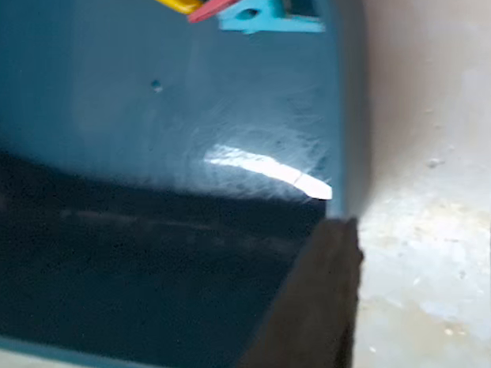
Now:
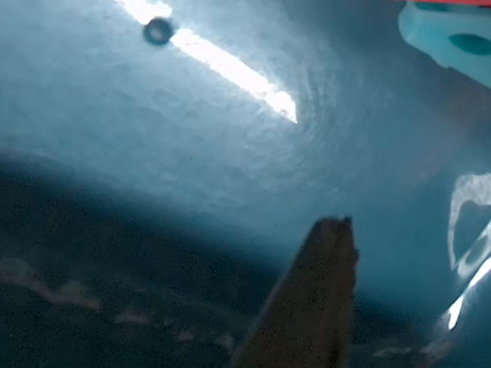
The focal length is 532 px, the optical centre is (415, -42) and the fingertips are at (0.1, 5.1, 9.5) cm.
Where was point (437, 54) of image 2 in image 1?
[245, 27]
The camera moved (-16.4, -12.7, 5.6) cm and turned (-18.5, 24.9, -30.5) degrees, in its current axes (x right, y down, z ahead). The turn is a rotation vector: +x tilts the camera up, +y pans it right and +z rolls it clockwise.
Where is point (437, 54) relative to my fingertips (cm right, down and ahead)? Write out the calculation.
In image 1: (245, 27)
Lens distortion: small
Corrected for the turn = (245, 27) rotated by (18.5, -24.9, 30.5) degrees = (-44, -355)
Disparity in x = -44 − 437 = -481 px
Pixels from centre = -44 − 415 = -459 px
Depth = (focal length × move right − pixels from centre × move ahead) / disparity = (532 × (-16.4) − (-459) × 5.6) / (-481) = (-8724.8 − (-2570.4)) / (-481) = -6154.4 / (-481) = 12.8 cm
Right of the camera = (x − centre x) × depth / focal length = (437 − 415) × 12.8 / 532 = 0.5 cm
Down from the camera = (y − centre y) × depth / focal length = (54 − (-42)) × 12.8 / 532 = 2.3 cm
From the fingertips = (right, down, depth) − fingertips = (0.5, 2.3, 12.8) − (0.1, 5.1, 9.5) = (0.4, -2.8, 3.3) cm
If I closed now, would that point be between the fingertips? no
